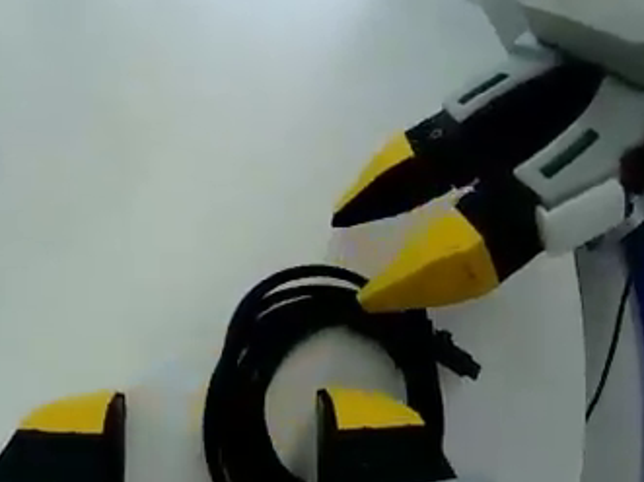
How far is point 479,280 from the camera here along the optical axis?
128 mm

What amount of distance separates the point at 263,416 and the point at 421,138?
0.129 m

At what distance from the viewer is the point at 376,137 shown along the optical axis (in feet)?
0.930

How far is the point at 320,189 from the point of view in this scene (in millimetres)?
224

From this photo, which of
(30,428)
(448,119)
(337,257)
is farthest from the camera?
(337,257)

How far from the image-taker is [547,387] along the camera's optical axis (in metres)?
0.221

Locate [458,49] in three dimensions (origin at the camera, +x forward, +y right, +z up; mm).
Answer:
(553, 221, 279)

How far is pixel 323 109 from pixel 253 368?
0.192 m

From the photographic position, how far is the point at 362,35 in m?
0.404

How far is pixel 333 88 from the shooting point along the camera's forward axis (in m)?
0.299

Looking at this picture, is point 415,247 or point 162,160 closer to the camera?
point 415,247

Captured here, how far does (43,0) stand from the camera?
0.225 meters

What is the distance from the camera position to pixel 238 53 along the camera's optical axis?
0.275 m

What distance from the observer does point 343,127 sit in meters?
0.272

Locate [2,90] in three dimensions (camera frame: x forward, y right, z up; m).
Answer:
(0.164, -0.172, 0.083)

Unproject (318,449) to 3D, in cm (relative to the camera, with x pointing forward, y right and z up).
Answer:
(13.3, 0.2, -7.4)

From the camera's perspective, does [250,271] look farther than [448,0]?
No

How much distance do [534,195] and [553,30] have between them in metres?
0.075

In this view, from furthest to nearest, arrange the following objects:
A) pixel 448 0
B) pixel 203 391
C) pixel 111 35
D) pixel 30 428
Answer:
1. pixel 448 0
2. pixel 111 35
3. pixel 203 391
4. pixel 30 428

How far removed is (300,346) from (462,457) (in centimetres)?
9.8

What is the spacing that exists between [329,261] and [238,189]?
0.057m

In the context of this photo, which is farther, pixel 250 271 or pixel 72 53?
pixel 72 53

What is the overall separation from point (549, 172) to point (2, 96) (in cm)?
25.6
